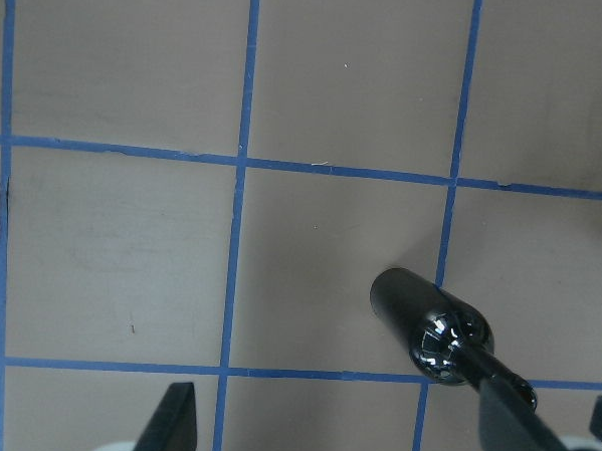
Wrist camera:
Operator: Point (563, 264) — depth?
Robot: 56 cm
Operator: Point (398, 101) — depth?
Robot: 51 cm
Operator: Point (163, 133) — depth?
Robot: 49 cm
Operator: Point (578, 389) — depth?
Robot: 58 cm
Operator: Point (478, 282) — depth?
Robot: 55 cm
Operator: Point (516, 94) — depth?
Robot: 53 cm
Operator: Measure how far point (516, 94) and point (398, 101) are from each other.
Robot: 14 cm
